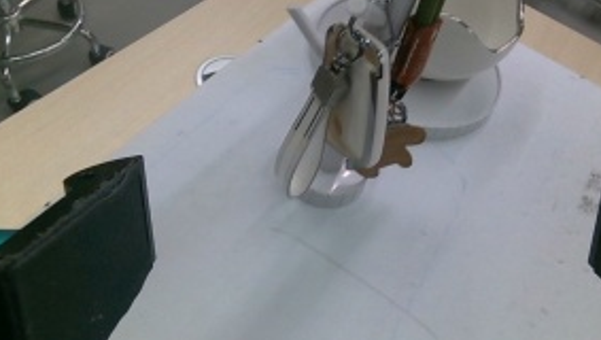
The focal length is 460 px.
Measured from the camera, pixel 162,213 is 27.9 centimeters away.
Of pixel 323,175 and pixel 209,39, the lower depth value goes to pixel 323,175.
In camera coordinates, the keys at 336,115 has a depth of 23.4 centimeters.
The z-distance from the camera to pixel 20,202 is 28.9 centimeters.
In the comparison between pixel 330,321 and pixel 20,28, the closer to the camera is pixel 330,321.
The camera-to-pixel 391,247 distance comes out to 29.3 centimeters.
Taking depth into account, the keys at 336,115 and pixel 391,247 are 10.5 centimeters apart.
